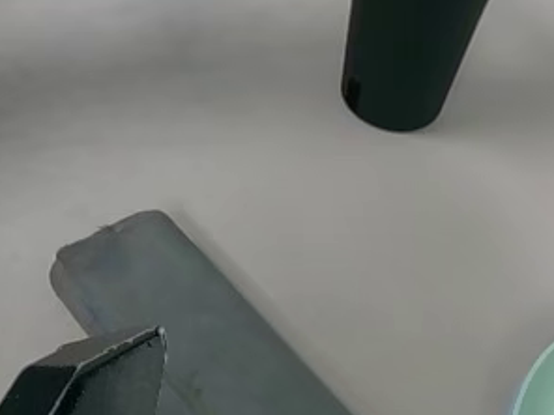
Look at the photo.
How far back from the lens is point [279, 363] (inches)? 11.1 inches
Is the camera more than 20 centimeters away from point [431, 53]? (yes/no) yes
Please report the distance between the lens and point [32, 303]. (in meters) 0.314 meters
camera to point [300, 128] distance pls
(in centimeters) 40.5 centimeters
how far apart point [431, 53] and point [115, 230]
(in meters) 0.178 meters
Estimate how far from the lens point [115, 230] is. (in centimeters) 31.5 centimeters
